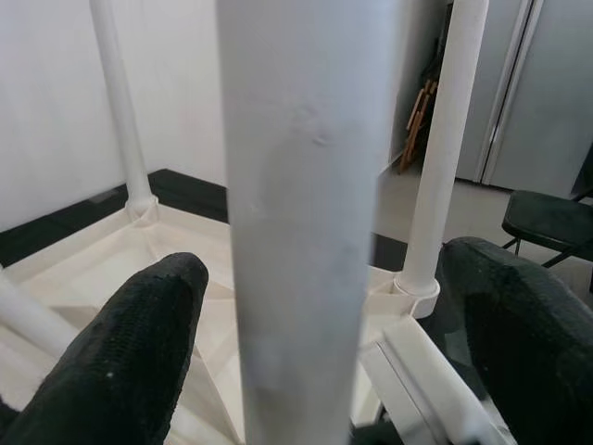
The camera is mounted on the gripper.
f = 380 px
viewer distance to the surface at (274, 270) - 0.075m
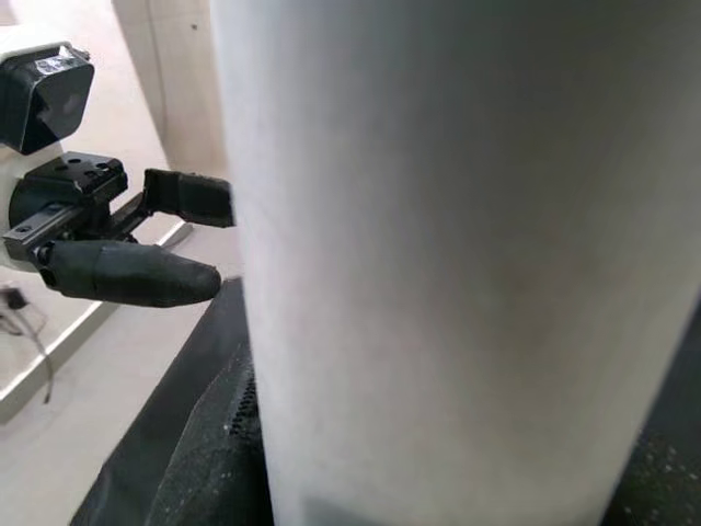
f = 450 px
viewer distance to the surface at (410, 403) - 0.052m
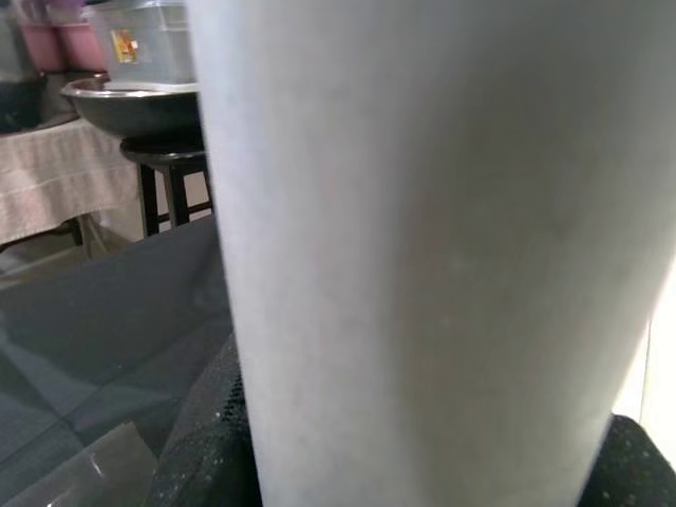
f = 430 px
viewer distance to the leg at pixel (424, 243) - 0.044m
